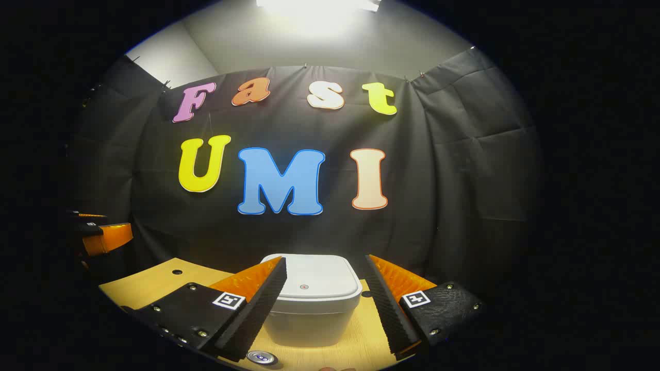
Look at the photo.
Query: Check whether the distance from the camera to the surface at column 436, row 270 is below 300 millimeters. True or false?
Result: false
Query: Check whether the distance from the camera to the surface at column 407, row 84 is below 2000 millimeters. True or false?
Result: true
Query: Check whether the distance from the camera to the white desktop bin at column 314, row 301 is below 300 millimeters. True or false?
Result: true
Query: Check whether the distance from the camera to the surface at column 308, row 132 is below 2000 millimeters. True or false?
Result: true
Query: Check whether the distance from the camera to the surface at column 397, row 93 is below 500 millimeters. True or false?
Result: false
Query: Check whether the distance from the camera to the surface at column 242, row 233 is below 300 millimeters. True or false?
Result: false
